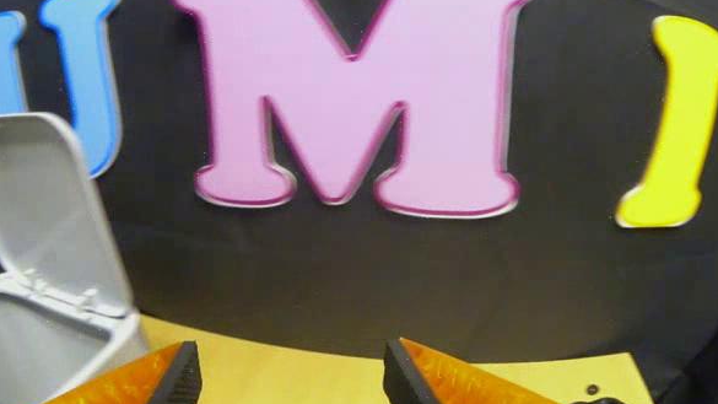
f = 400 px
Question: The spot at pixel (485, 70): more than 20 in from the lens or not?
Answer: No.

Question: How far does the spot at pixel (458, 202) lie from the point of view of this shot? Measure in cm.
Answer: Its depth is about 43.0 cm.

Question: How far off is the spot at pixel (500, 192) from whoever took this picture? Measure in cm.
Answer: Close to 42.0 cm.

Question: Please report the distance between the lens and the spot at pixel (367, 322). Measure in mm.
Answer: 546 mm from the camera.

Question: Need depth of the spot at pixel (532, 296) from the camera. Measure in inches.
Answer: Around 19.6 in.

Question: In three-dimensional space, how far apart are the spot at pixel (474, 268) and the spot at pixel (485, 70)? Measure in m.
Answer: That's roughly 0.270 m.

